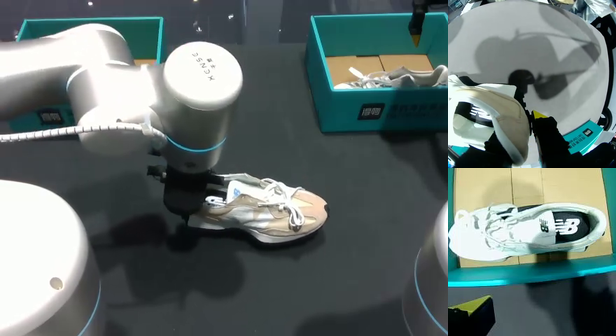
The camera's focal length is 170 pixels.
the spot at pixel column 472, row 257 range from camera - 12.0 inches
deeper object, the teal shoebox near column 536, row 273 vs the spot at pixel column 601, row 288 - the spot at pixel column 601, row 288
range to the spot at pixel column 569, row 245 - 10.4 inches
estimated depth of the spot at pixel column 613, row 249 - 13.8 inches
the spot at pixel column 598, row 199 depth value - 13.9 inches
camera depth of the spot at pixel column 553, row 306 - 14.7 inches
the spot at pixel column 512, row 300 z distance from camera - 14.8 inches
